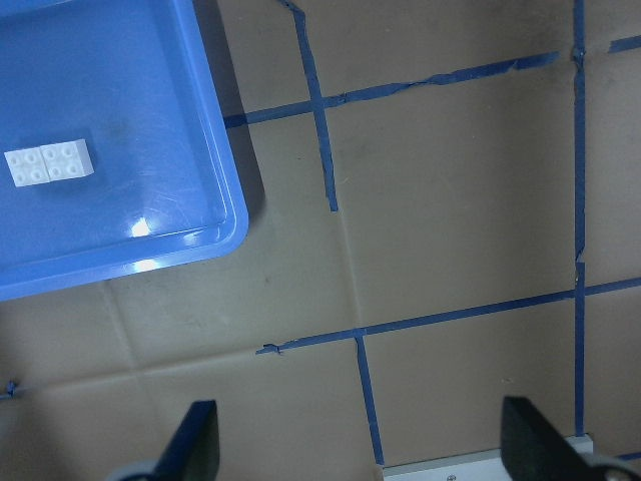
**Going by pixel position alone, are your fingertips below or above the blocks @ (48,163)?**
Below

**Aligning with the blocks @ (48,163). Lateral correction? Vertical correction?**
Left: 257 mm and up: 97 mm

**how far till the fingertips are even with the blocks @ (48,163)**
Approx. 266 mm

